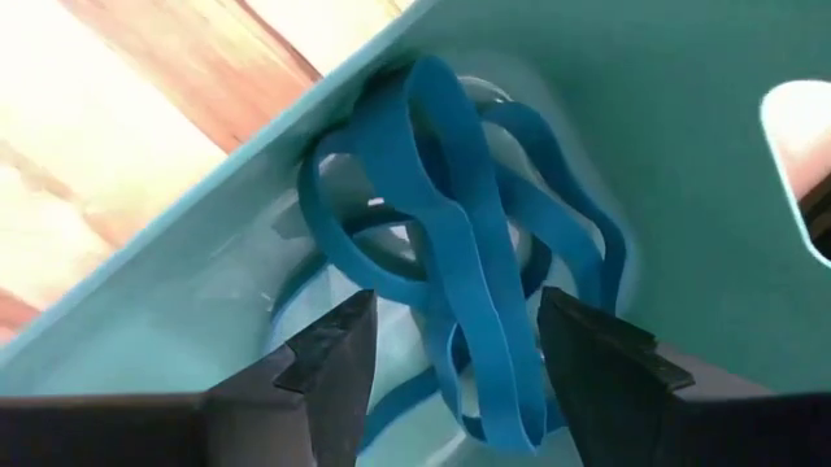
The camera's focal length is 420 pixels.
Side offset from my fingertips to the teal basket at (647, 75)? 2.1 in to the right.
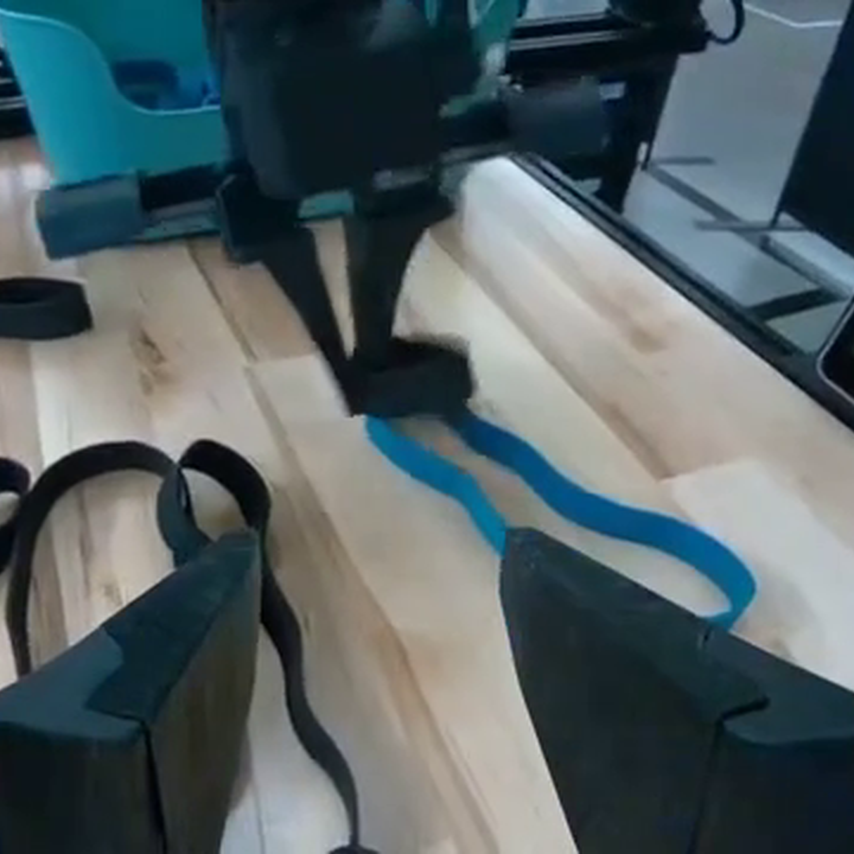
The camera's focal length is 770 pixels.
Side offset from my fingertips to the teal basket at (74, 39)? 4.7 in to the left.
